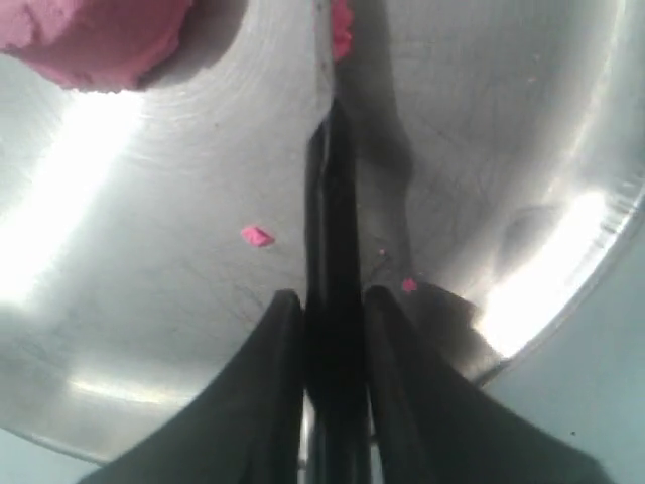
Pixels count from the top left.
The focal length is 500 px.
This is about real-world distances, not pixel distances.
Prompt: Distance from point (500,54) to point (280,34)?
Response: Around 2 inches, point to point.

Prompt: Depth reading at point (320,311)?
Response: Its depth is about 4 inches.

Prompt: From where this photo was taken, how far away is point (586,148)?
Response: That's 5 inches.

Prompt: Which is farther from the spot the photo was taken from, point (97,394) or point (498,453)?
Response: Point (97,394) is the farther one.

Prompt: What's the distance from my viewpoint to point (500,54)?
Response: The camera is 5 inches from point (500,54).

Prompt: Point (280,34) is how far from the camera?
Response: It's about 5 inches away.

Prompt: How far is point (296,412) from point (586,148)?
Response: 4 inches or so.

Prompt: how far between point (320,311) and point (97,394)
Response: About 3 inches apart.

